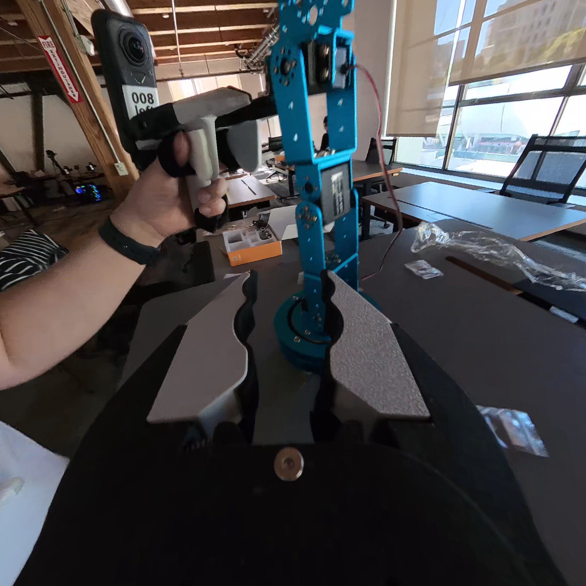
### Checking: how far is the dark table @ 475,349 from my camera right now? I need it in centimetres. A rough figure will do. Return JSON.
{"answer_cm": 30}

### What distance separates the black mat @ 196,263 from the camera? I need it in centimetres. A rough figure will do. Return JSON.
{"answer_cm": 136}

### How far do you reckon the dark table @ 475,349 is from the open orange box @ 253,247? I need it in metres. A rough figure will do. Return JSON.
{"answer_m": 1.13}

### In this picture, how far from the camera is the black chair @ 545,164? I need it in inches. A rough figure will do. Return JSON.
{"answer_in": 73}

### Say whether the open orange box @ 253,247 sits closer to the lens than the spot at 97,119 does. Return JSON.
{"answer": true}

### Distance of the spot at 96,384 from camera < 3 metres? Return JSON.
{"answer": true}

